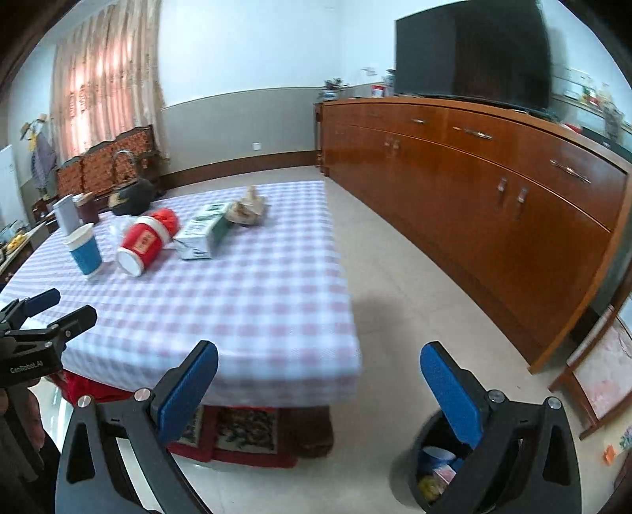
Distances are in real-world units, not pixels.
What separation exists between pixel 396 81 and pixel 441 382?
6.097 ft

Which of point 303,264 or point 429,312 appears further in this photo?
point 429,312

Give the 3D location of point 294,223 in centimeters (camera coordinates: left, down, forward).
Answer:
(4.1, -8.0, 39.6)

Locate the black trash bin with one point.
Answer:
[431,471]

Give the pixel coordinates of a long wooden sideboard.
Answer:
[494,206]

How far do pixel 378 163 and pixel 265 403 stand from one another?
142.9 centimetres

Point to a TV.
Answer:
(474, 51)

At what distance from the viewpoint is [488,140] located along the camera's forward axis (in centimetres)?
59.7

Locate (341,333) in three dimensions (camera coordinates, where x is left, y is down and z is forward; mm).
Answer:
(-20, 55, 214)

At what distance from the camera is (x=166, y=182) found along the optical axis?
89.10 inches

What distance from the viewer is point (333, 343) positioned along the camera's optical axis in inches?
8.08

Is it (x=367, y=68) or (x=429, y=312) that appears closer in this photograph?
(x=429, y=312)

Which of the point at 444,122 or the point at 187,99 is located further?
the point at 187,99

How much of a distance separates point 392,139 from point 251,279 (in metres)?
1.218

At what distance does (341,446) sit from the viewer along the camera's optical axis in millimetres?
476

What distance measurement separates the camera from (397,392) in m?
0.592

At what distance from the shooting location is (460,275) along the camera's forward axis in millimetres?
915

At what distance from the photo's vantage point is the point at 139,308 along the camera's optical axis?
23.7cm

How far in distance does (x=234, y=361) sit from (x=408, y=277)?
929 millimetres

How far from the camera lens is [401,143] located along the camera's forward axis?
107.9 centimetres
